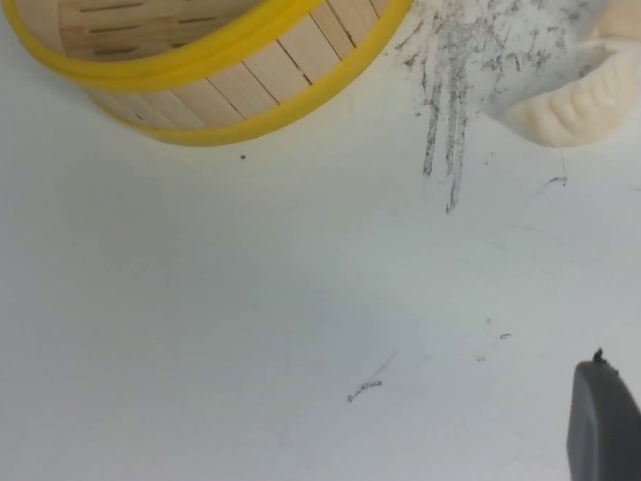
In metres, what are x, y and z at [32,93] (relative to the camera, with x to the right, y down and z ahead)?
(-0.184, -0.095, 0.444)

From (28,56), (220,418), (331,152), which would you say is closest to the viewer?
(220,418)

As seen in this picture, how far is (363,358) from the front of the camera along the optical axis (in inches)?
11.07

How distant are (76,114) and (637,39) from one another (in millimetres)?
320

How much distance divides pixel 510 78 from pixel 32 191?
28.6cm

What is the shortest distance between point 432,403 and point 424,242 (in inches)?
2.79

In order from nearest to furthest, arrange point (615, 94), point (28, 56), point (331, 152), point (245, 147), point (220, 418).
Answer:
point (615, 94) < point (220, 418) < point (331, 152) < point (245, 147) < point (28, 56)

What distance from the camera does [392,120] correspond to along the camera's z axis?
31.8 centimetres

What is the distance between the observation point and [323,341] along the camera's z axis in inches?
11.50

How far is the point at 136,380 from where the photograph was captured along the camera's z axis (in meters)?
0.329

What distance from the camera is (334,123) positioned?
33.2 centimetres

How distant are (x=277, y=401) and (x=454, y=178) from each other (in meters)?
0.128

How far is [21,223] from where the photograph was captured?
40.4cm

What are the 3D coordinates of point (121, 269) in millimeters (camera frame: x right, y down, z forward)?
(-105, 16, 359)

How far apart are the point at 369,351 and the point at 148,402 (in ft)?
0.376

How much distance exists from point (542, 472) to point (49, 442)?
0.241 m

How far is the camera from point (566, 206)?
26.5 cm

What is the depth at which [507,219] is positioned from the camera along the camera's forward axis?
0.274 m

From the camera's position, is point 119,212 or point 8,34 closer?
point 119,212

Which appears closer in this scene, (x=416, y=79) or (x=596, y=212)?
(x=596, y=212)

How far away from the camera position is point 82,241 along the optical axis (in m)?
0.378

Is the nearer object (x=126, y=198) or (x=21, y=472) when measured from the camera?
(x=21, y=472)

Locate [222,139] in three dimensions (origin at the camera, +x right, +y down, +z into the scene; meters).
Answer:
(-0.051, -0.053, 0.350)
